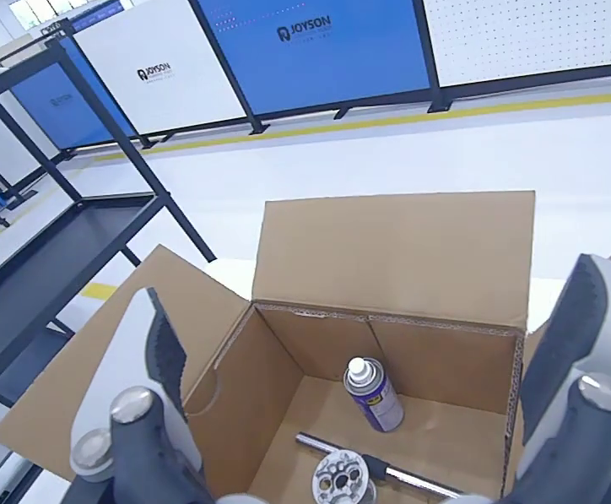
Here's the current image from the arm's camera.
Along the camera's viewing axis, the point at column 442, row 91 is 7.6 ft out.
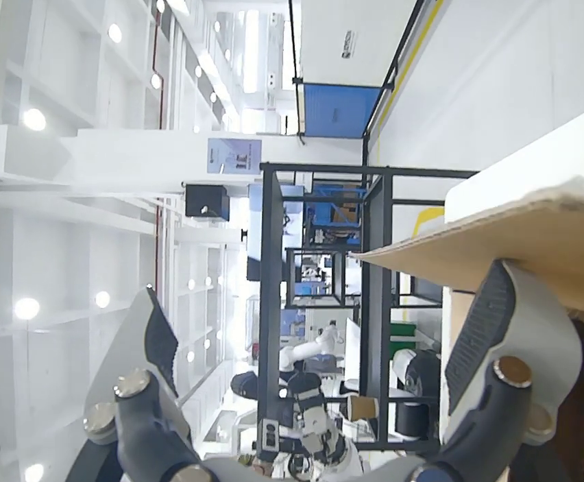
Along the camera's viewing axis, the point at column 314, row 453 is 1.6 ft out.
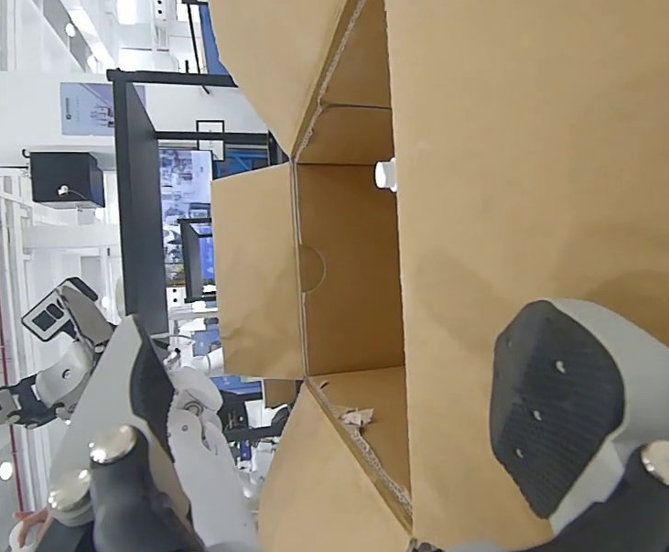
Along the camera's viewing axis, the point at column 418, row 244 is 0.5 ft out.
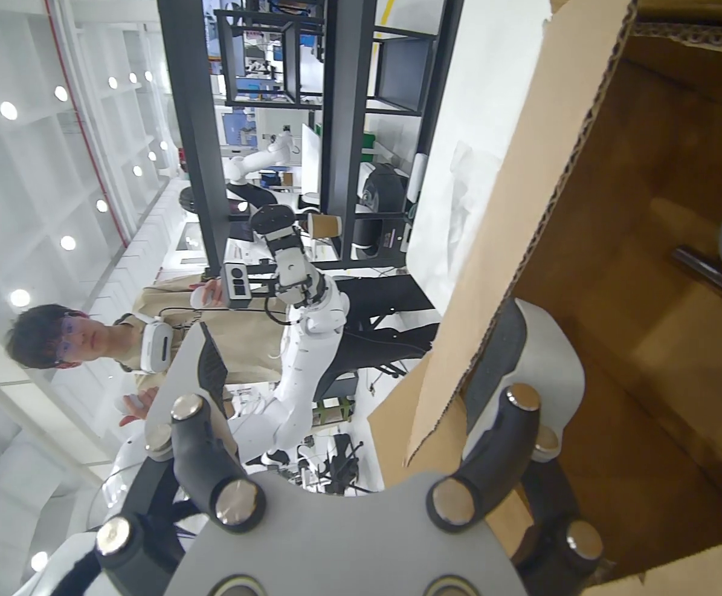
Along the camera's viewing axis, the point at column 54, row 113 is 10.5 ft out.
